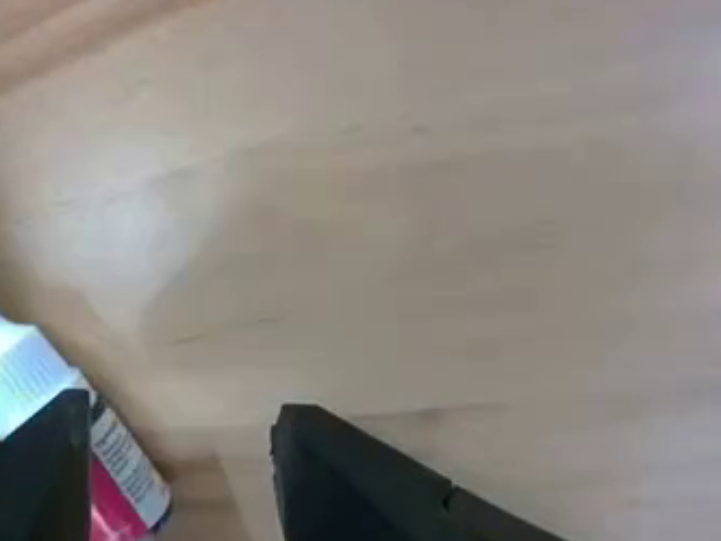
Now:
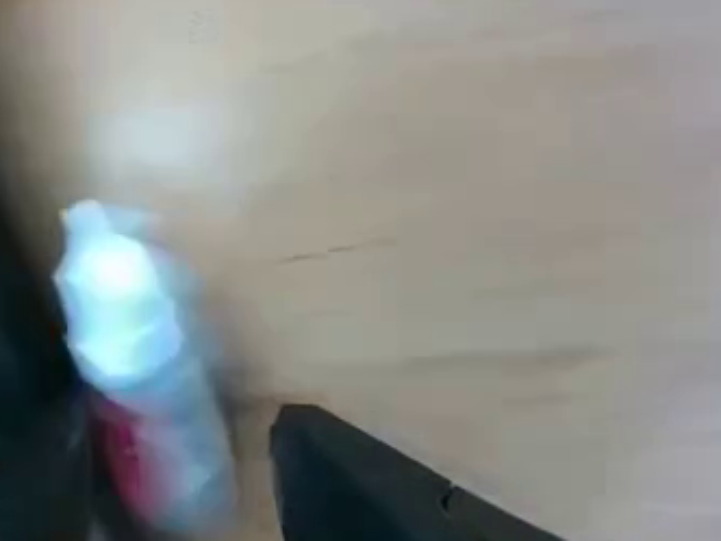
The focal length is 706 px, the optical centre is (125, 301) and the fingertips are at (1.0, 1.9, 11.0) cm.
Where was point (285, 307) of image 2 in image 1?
[186, 383]
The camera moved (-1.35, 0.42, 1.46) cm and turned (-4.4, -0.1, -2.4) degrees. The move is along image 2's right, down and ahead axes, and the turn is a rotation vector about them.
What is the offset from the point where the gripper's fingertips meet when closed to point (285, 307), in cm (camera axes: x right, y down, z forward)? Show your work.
Same point in image 1: (186, 383)
Lens distortion: small
With the camera's turn undone = (186, 383) rotated by (4.4, 0.1, 2.4) degrees = (185, 331)
Disparity in x = 185 - 285 = -100 px
Pixels from centre = 185 - 125 = 60 px
Depth = (focal length × move right - pixels from centre × move ahead) / disparity = (706 × (-1.35) - 60 × 1.46) / (-100) = (-953.1 - 87.6) / (-100) = -1040.7 / (-100) = 10.4 cm
Right of the camera = (x - centre x) × depth / focal length = (285 - 125) × 10.4 / 706 = 2.4 cm
Down from the camera = (y - centre y) × depth / focal length = (307 - 301) × 10.4 / 706 = 0.1 cm
Offset = (right, down, depth) - fingertips = (2.4, 0.1, 10.4) - (1.0, 1.9, 11.0) = (1.4, -1.8, -0.6) cm
Between the fingers? no
